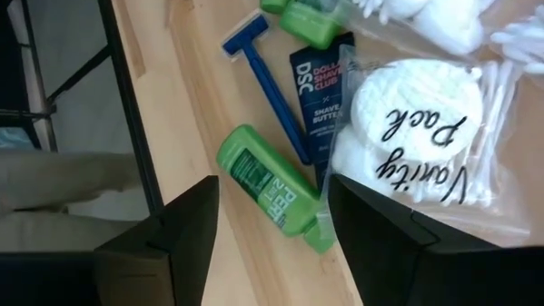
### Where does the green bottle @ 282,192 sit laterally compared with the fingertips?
0.3 in right

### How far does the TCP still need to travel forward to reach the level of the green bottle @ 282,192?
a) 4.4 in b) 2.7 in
b

